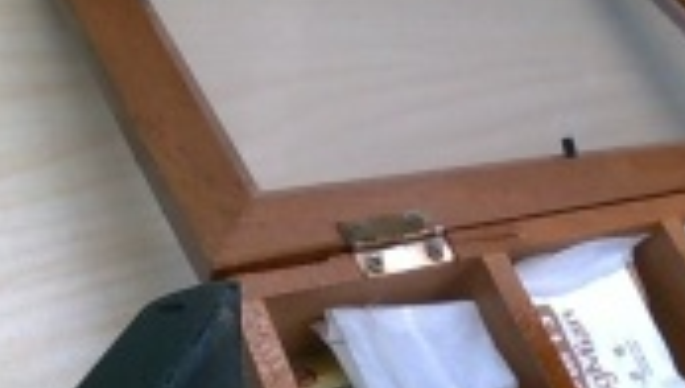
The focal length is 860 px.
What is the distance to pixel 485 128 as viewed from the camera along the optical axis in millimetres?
266

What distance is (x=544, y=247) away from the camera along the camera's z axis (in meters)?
0.206

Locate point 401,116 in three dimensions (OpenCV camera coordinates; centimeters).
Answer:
(1.8, -2.2, 25.7)

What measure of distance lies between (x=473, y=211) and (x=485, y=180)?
14mm

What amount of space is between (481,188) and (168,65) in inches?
3.19

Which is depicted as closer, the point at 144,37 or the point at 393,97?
the point at 144,37

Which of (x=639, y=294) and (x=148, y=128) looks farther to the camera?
(x=639, y=294)

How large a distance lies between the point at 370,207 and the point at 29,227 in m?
0.086

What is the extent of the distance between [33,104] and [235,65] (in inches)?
2.16

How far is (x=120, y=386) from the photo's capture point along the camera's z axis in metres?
0.078

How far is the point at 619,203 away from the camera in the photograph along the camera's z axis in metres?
0.226

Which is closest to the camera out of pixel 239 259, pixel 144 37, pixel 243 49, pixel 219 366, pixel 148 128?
pixel 219 366

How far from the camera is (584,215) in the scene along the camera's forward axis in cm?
21.7

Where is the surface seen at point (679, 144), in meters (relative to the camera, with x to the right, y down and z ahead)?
(0.104, -0.015, 0.260)

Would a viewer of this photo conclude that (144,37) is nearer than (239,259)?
No

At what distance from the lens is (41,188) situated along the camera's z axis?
0.741 ft

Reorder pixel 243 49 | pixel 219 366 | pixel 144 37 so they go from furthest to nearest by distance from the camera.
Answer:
pixel 243 49, pixel 144 37, pixel 219 366

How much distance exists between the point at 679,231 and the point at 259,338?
12.6 cm

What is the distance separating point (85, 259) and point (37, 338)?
0.98 inches

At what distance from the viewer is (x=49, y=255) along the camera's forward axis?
0.215 meters

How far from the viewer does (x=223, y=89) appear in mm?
239

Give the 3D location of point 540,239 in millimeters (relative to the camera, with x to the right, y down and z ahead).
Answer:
(48, 11, 205)

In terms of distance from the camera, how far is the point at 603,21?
1.101 ft
